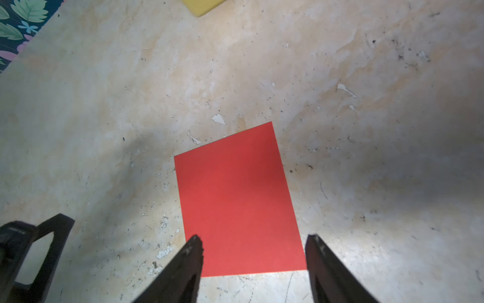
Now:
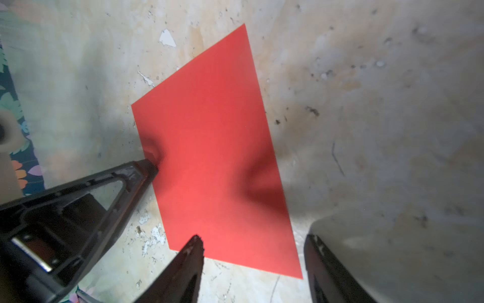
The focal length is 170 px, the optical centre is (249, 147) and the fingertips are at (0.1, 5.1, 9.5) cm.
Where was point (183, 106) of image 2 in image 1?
[225, 159]
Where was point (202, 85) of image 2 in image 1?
[242, 148]
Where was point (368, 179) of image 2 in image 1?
[338, 200]
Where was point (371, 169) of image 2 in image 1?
[339, 194]
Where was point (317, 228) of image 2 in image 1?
[316, 231]
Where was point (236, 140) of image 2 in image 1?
[264, 180]
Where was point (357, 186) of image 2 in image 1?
[334, 204]
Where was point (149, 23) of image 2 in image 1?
[205, 108]
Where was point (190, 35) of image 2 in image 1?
[236, 120]
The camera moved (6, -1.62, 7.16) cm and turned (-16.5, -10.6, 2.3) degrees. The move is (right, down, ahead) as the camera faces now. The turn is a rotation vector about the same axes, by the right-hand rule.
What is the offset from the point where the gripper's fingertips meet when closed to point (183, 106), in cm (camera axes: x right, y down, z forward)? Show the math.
Same point in image 1: (225, 159)
Lens distortion: small
Without the rotation = (225, 159) rotated by (16.5, 10.6, -2.3) degrees = (256, 110)
Disparity in x = 256 - 183 = 73 px
Pixels from centre = 256 - 249 = 7 px
Depth = (focal length * move right - pixels from centre * move ahead) / disparity = (170 * 6 - 7 * 7.16) / 73 = (1020 - 50.12) / 73 = 969.88 / 73 = 13.3 cm
Right of the camera: about -5.2 cm
Down from the camera: about -3.0 cm
From the fingertips = (right, down, depth) - fingertips = (-5.2, -3.0, 13.3) - (0.1, 5.1, 9.5) = (-5.3, -8.1, 3.8) cm
Would closing now pinch that exact spot? no
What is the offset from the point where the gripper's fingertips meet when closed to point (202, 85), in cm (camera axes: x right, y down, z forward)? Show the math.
Same point in image 1: (242, 148)
Lens distortion: small
Without the rotation = (242, 148) rotated by (16.5, 10.6, -2.3) degrees = (273, 97)
Disparity in x = 273 - 202 = 71 px
Pixels from centre = 273 - 249 = 24 px
Depth = (focal length * move right - pixels from centre * move ahead) / disparity = (170 * 6 - 24 * 7.16) / 71 = (1020 - 171.84) / 71 = 848.16 / 71 = 11.9 cm
Right of the camera: about -3.3 cm
Down from the camera: about -4.1 cm
From the fingertips = (right, down, depth) - fingertips = (-3.3, -4.1, 11.9) - (0.1, 5.1, 9.5) = (-3.4, -9.2, 2.4) cm
Would closing now pinch that exact spot? no
